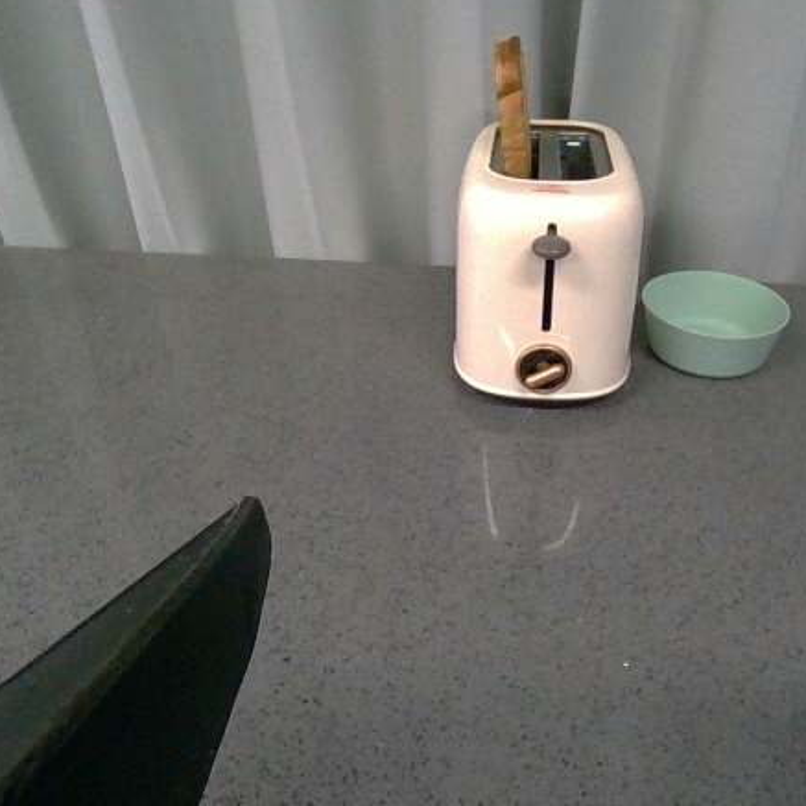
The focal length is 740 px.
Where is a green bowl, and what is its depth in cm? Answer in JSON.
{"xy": [709, 308], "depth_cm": 66.7}
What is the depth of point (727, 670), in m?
0.363
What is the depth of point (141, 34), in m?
0.665
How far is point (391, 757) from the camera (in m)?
0.322
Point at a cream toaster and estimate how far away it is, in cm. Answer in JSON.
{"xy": [550, 242], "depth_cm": 45.9}
